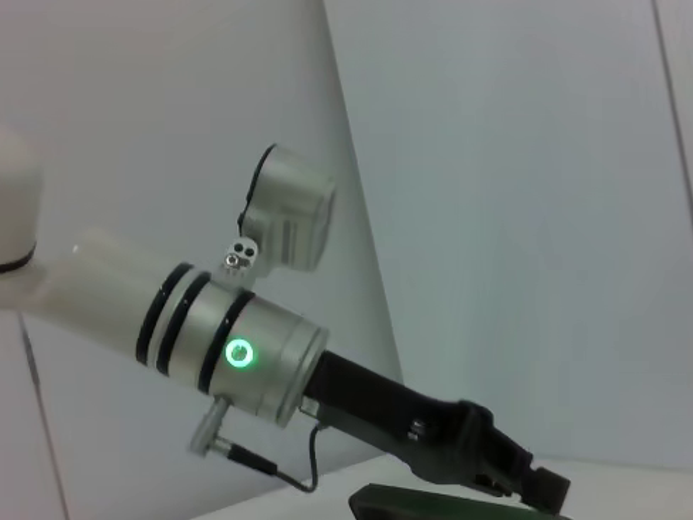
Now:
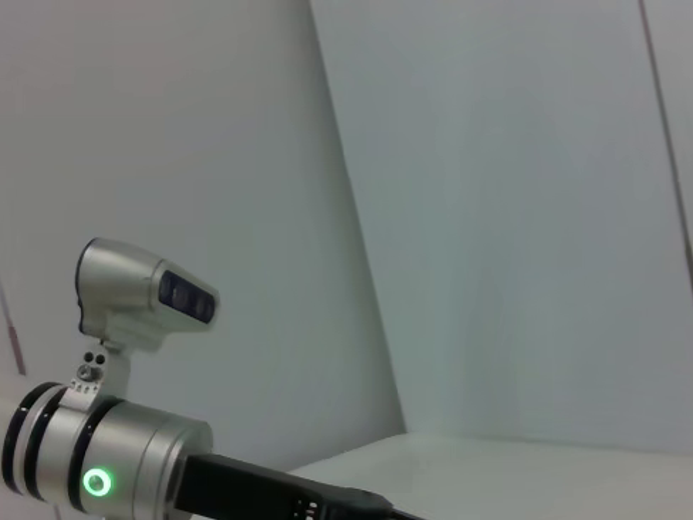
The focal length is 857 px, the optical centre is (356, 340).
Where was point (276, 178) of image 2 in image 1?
hidden
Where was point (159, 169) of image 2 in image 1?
[174, 179]
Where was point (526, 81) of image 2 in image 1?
[541, 97]
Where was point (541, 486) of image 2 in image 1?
hidden
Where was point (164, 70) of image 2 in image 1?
[180, 80]
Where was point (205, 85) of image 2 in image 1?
[220, 96]
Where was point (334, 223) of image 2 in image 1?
[346, 235]
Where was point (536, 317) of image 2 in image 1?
[547, 332]
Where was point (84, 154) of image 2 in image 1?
[99, 163]
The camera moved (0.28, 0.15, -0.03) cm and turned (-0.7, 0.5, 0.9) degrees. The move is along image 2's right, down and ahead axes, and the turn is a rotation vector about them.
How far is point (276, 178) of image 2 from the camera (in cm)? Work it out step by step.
In image 1: hidden, so can't triangulate
Depth ≈ 93.2 cm
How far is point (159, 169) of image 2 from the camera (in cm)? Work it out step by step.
In image 1: (174, 179)
Lens distortion: small
Without the rotation = (174, 179) rotated by (0.7, -0.5, -0.9) degrees = (163, 171)
Parallax in x = 163 − 159 = 4 px, too small to triangulate
Depth ≈ 85.6 cm
